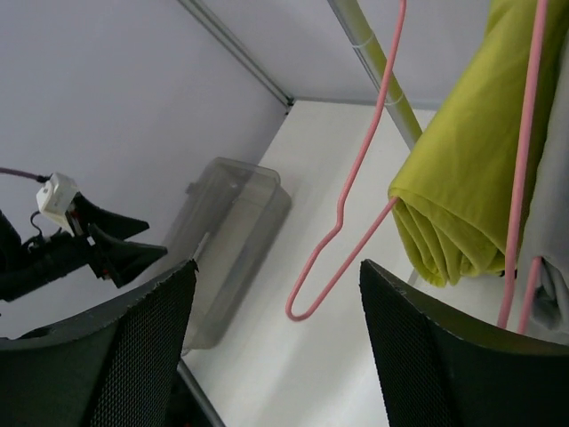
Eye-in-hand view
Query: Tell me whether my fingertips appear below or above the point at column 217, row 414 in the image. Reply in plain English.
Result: The fingertips appear above the point at column 217, row 414 in the image.
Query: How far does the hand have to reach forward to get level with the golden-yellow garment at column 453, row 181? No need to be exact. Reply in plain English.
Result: 11 cm ahead.
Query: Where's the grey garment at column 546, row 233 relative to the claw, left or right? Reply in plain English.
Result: That's right.
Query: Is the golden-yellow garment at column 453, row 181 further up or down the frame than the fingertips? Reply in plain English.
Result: In the frame, the golden-yellow garment at column 453, row 181 appears further up.
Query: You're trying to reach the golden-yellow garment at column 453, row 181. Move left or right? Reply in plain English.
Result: Easy: right.
